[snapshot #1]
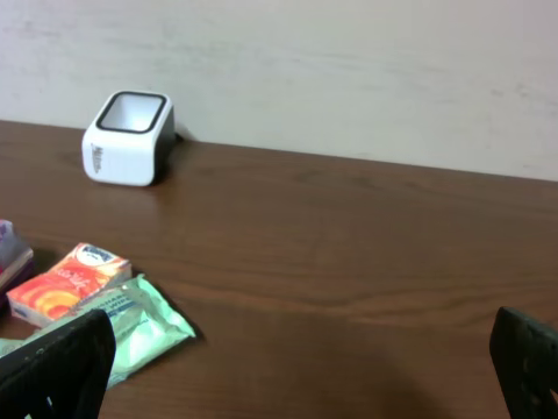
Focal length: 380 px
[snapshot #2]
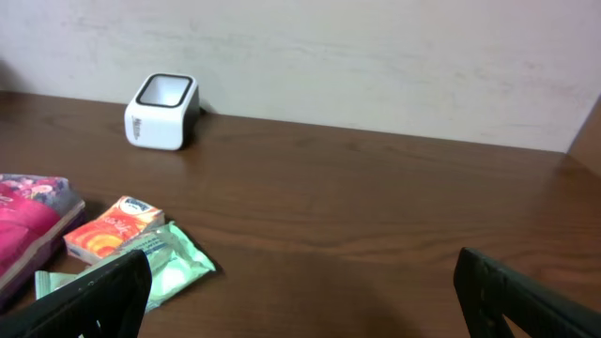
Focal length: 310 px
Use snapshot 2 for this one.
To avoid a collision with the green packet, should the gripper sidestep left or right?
right
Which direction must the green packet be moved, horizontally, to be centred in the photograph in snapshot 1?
right
